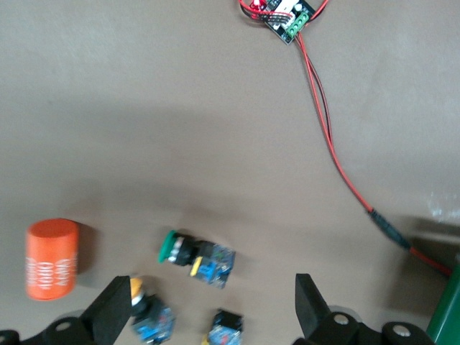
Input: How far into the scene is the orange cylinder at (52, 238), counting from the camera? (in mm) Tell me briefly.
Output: Looking through the camera, the orange cylinder at (52, 238) is about 294 millimetres away.
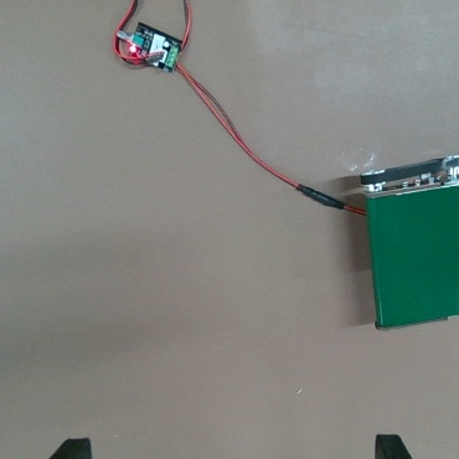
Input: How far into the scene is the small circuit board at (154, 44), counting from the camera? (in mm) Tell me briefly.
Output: Looking through the camera, the small circuit board at (154, 44) is about 506 millimetres away.
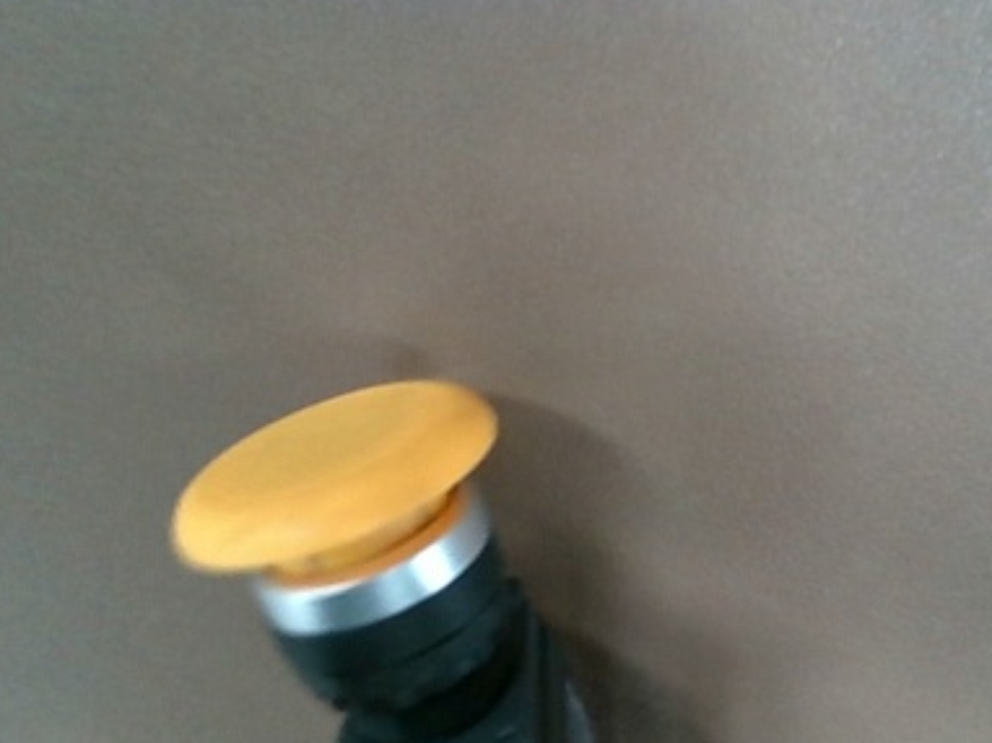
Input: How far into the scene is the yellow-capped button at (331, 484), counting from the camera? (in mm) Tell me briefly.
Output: Looking through the camera, the yellow-capped button at (331, 484) is about 113 millimetres away.
